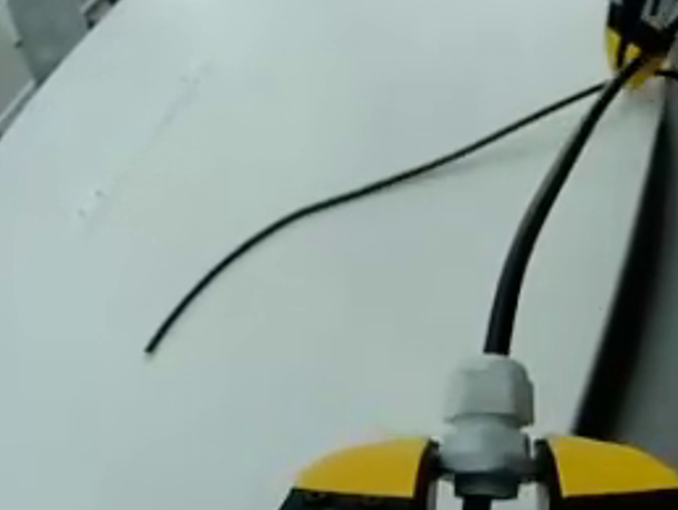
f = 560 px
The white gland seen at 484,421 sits 10.9 centimeters from the camera.
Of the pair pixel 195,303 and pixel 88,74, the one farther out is pixel 88,74.
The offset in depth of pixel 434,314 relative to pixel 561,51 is -7.6 centimeters.
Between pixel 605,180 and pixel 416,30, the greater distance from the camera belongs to pixel 416,30.
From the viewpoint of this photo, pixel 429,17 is 55.2 centimeters away.
